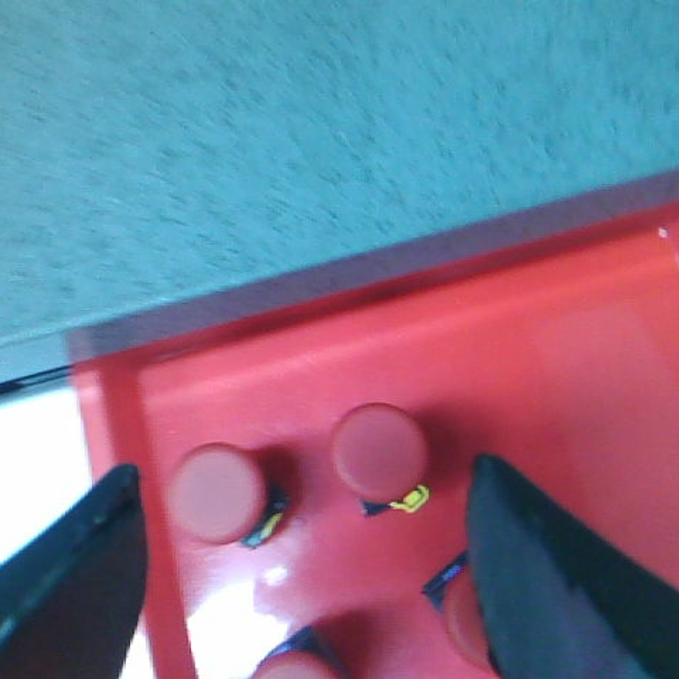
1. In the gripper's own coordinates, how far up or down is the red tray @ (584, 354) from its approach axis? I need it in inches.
down 2.6
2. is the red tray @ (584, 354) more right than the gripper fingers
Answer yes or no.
yes
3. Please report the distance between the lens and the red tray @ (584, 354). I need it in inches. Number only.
13.7
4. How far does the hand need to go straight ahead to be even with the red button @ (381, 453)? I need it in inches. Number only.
5.4
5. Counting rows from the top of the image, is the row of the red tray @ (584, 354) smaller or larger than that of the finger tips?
smaller
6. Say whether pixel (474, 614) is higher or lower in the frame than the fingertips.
lower
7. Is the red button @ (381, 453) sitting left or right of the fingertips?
right
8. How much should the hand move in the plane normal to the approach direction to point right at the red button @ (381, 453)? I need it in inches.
right 1.0 / down 2.8
